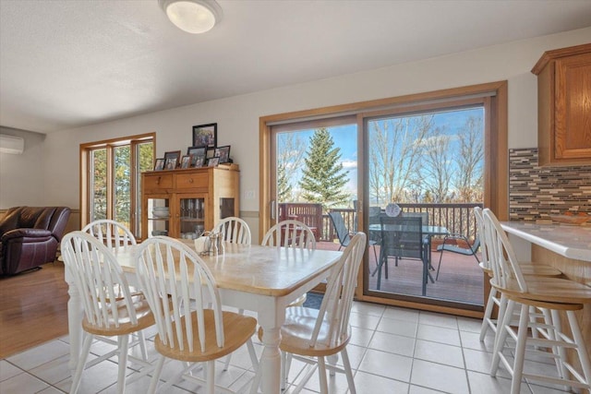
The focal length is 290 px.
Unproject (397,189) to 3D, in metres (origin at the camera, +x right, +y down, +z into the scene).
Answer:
(1.03, -0.07, 2.95)

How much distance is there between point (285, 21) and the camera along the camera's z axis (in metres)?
2.12

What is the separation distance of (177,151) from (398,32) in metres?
3.04

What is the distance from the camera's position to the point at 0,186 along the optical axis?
16.8ft

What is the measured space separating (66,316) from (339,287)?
2.78 meters

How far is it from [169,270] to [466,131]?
8.97 ft

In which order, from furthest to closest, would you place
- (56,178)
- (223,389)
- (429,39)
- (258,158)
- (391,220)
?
(56,178)
(258,158)
(391,220)
(429,39)
(223,389)

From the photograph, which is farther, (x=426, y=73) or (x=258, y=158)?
(x=258, y=158)

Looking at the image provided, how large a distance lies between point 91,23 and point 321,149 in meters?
2.28

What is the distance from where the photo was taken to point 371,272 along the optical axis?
3.07m

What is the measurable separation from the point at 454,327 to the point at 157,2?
3272 mm

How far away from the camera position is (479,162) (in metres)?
2.63

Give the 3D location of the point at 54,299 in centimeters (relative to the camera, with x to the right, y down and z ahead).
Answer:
(-263, 111, 317)

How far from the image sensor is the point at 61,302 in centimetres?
308

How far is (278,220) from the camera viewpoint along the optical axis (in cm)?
356

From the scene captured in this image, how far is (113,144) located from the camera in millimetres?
4852

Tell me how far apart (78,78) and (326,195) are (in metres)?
2.93

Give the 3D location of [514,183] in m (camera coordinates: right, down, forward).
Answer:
(1.81, -0.11, 2.40)

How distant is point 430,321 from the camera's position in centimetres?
254

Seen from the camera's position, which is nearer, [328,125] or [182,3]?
[182,3]

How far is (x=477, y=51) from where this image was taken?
251cm

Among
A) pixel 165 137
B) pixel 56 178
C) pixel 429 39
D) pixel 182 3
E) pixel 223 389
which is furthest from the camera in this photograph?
pixel 56 178

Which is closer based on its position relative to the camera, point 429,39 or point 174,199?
point 429,39
